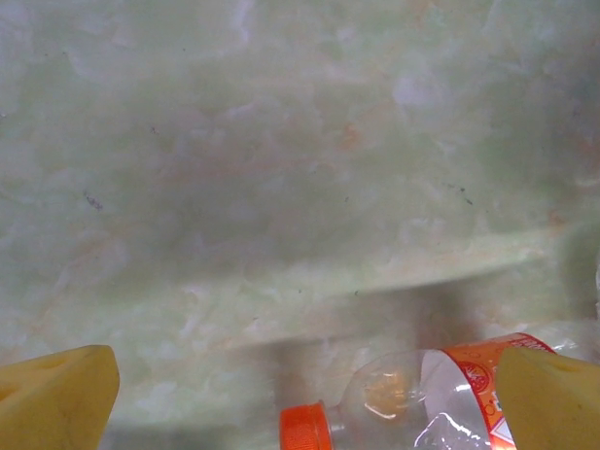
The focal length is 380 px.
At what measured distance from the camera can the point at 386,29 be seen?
21.1 cm

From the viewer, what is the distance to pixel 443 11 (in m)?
0.216

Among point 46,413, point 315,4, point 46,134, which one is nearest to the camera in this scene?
point 46,413

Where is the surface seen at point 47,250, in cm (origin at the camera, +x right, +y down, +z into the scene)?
(-11.9, 1.2, 17.9)

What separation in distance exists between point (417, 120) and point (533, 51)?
85 millimetres

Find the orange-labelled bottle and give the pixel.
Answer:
(428, 394)

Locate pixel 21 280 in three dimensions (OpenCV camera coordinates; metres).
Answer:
(-0.129, 0.026, 0.176)

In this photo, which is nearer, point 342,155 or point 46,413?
point 46,413

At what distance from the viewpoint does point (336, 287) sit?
191mm

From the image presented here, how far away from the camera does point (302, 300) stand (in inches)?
7.41

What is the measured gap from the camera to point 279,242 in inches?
7.50

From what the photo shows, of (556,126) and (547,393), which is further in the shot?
(556,126)

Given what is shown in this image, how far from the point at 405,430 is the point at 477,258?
3.70 inches

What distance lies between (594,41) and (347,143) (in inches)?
6.51

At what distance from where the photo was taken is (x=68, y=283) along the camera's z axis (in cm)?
17.8

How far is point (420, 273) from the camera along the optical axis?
0.643ft

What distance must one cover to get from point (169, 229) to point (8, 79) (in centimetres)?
10.9

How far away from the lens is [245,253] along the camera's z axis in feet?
0.617
